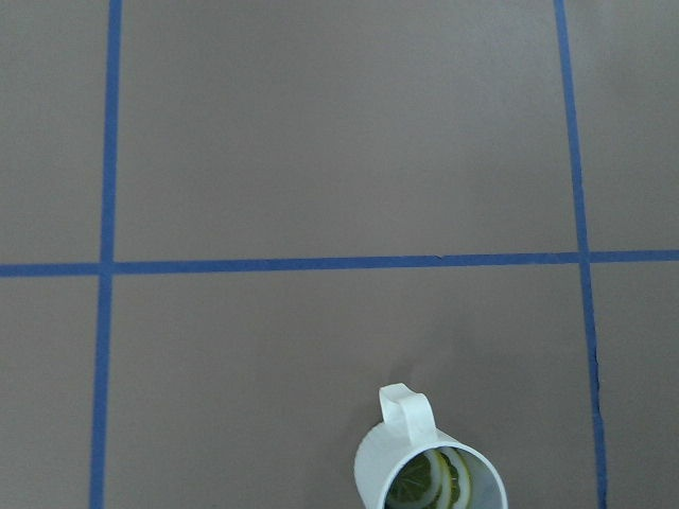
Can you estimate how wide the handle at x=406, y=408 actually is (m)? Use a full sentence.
The width across the handle at x=406, y=408 works out to 0.032 meters.
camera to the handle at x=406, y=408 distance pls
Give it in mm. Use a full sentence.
The distance between the lens and the handle at x=406, y=408 is 311 millimeters.
